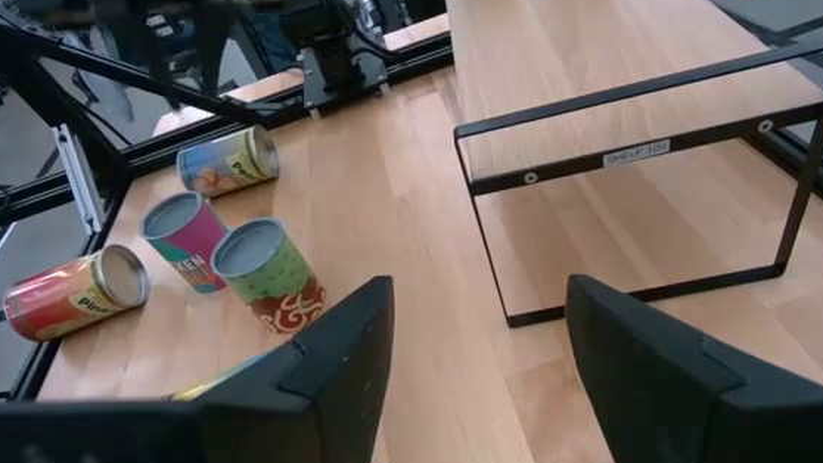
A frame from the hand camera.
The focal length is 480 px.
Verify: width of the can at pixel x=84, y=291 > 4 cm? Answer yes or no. yes
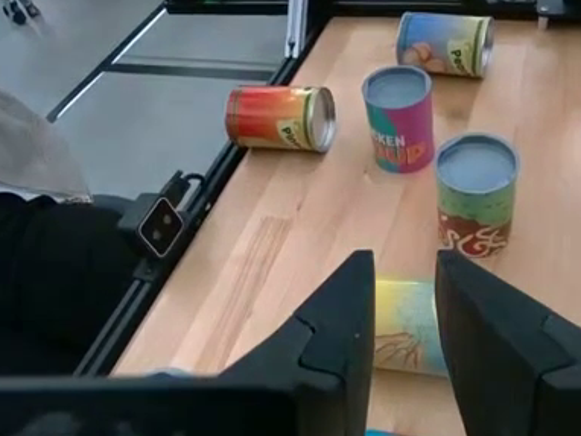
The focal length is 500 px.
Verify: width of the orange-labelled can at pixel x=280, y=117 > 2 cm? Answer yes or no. yes
